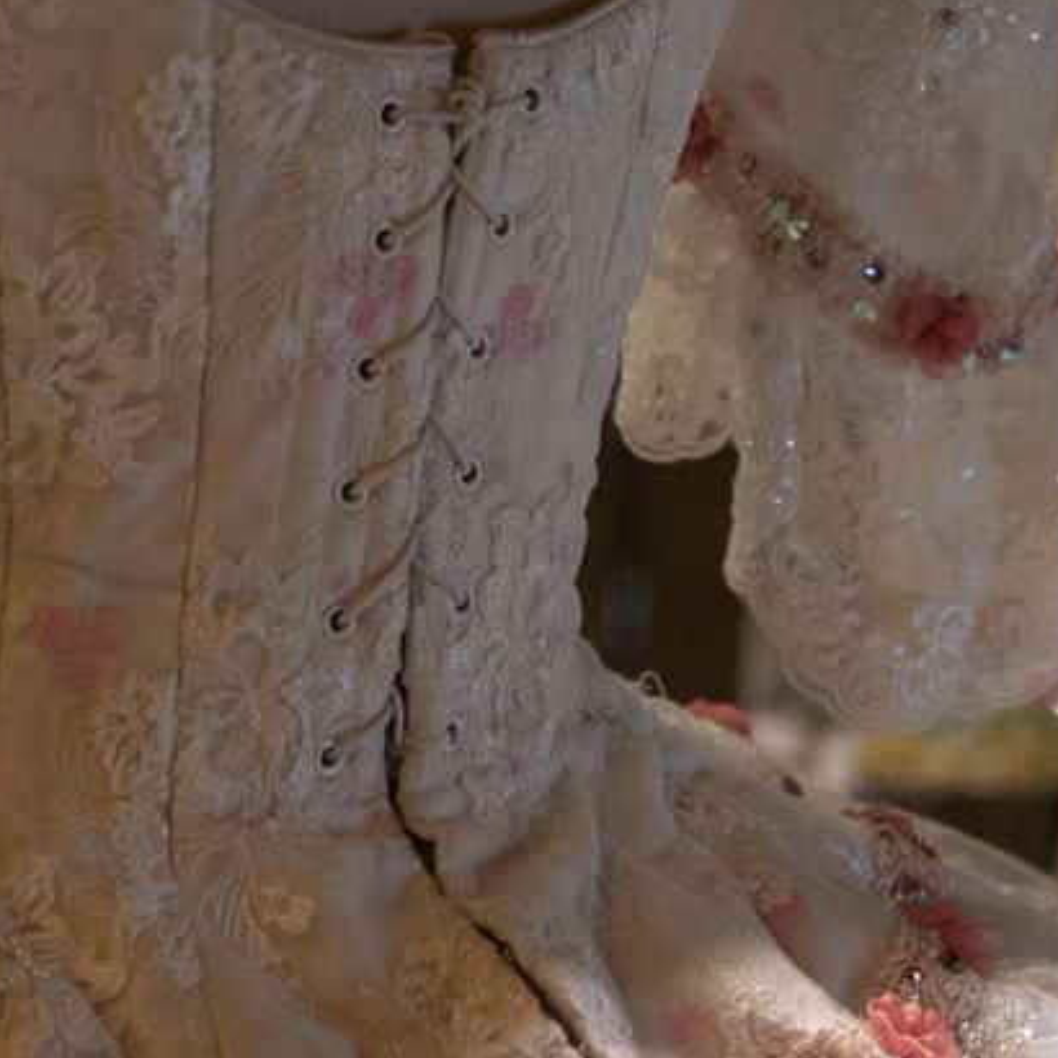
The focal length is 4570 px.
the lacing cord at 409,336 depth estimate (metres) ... 1.037
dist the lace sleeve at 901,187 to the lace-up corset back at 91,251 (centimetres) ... 31.1
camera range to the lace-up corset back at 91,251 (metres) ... 1.005
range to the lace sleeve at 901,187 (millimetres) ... 1236
